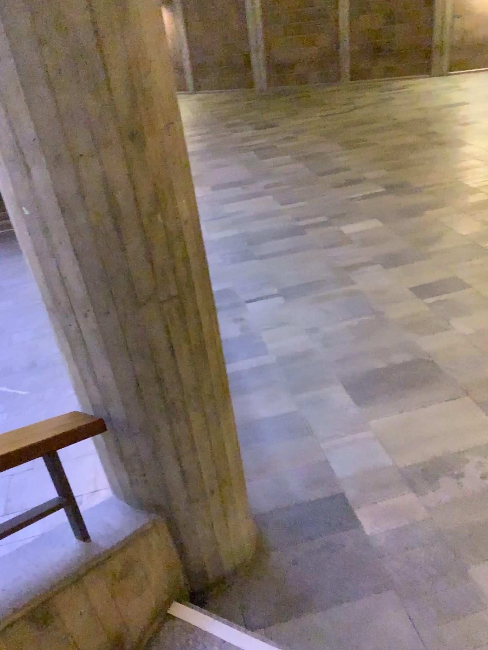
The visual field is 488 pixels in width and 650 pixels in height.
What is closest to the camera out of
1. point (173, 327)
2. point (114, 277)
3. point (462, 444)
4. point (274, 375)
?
point (114, 277)

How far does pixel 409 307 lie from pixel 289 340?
0.92 meters

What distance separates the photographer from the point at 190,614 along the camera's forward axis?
1960 mm

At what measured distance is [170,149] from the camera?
1.42 m

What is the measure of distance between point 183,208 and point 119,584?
1217 mm

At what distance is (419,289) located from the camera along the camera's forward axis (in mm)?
4074

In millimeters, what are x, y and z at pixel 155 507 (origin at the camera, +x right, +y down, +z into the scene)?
(-314, 679, 1929)

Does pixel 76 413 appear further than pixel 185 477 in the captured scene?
No

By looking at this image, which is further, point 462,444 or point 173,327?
point 462,444

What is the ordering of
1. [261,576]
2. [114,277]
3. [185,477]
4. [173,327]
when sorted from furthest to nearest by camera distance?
[261,576], [185,477], [173,327], [114,277]

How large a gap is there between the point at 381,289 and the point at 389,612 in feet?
8.33

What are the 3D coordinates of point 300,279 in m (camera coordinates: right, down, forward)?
(0.47, -0.32, 4.45)

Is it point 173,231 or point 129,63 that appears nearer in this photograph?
point 129,63

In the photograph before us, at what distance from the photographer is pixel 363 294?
13.5ft

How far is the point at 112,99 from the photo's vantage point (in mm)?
1235

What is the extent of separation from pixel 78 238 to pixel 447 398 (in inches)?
92.7

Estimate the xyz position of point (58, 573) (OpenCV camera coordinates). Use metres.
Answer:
(-0.52, 0.72, 1.51)

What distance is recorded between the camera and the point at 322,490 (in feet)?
8.44

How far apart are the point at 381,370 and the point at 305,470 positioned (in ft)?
2.99

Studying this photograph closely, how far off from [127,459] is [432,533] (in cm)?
138

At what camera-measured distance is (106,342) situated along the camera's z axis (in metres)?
1.54

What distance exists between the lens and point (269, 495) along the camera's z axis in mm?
2590

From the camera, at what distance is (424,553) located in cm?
224
